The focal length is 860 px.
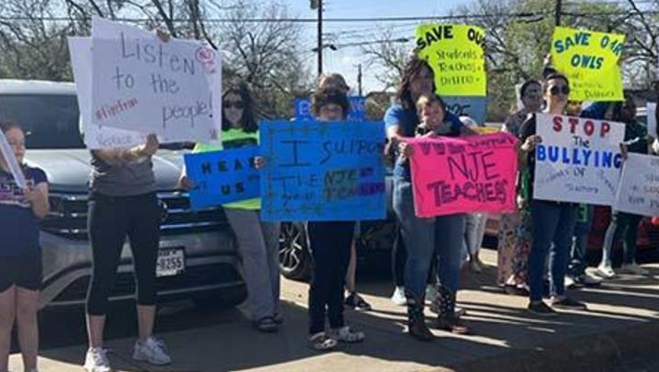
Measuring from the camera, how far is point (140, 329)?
5.45 meters

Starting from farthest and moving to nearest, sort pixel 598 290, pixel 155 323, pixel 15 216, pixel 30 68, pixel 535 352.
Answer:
pixel 30 68 > pixel 598 290 > pixel 155 323 > pixel 535 352 > pixel 15 216

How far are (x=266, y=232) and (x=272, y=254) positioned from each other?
0.16 meters

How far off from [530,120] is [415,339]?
205 centimetres

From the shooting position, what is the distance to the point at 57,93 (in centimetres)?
738

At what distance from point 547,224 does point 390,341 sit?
161 cm

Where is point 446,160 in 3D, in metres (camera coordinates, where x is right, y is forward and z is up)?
(0.80, 5.81, 0.17)

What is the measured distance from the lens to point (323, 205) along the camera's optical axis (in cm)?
572

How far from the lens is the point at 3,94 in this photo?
7.11 m

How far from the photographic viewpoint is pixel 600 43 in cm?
748

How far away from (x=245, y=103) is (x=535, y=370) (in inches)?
109

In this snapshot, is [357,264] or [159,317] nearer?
[159,317]

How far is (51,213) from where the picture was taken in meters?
5.67

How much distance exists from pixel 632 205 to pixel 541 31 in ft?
162

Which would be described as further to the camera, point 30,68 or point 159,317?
point 30,68

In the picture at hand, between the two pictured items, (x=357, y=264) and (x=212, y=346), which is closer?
(x=212, y=346)

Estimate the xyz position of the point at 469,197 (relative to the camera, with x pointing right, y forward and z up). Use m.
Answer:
(0.96, 5.85, -0.08)

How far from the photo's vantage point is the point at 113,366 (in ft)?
17.6

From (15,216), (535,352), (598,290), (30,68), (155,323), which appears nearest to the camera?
(15,216)

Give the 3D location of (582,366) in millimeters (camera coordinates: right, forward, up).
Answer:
(1728, 5751, -1234)

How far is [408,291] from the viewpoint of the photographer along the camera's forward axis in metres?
5.88

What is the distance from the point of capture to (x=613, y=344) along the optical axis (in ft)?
19.5

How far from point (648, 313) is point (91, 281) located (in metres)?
4.27
